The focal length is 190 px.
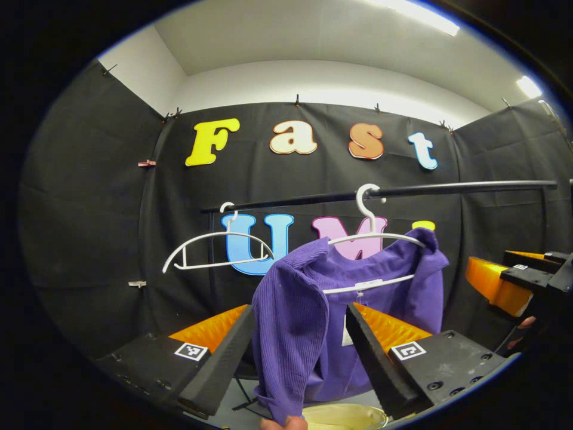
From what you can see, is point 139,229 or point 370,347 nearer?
point 370,347

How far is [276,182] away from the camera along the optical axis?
855 millimetres

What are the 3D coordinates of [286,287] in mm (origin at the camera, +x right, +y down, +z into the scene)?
(-1, 122, 265)

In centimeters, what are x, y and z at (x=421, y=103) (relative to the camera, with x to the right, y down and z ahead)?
(108.5, -106.7, 101.6)

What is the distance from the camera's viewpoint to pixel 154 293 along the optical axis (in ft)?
2.61

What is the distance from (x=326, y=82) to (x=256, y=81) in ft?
1.78

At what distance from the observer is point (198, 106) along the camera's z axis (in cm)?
112.6

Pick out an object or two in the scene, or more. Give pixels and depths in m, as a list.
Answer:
- rail [396, 192]: 0.241 m

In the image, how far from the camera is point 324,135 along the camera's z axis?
2.860 feet

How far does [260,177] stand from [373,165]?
565 millimetres

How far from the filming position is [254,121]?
883mm

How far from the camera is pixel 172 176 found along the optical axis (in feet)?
2.84

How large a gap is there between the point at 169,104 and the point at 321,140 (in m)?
1.46

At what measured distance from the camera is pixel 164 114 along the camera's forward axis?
97.8 centimetres

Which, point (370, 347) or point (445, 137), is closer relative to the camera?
point (370, 347)

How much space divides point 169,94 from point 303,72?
1275mm

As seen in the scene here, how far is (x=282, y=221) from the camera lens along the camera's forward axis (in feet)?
2.71

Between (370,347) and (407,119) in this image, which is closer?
(370,347)
